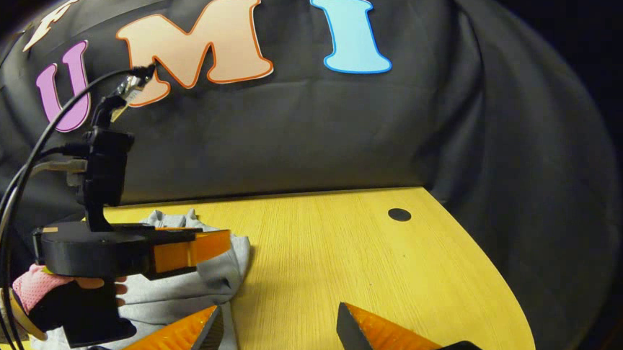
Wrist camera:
Question: Estimate the distance from the camera to the spot at pixel (322, 60).
Answer: 483 mm

Question: Estimate the extra distance from the camera to the spot at pixel (357, 150) compared with the spot at pixel (456, 279).
Answer: 265 mm

Question: Next: the spot at pixel (314, 204) or the spot at pixel (399, 222), which is closer to the camera?
Answer: the spot at pixel (399, 222)

Question: How far is the spot at pixel (340, 117) from where the picture was taken?
Answer: 522 mm

Question: Please compute the straight-line distance between the spot at pixel (322, 60) and the spot at pixel (456, 279).
Answer: 561 mm

Question: How far does the spot at pixel (399, 222) sit from the spot at pixel (314, 204)?
Answer: 197 mm

Question: Depth to the spot at pixel (394, 299), please.
Answer: 263 mm

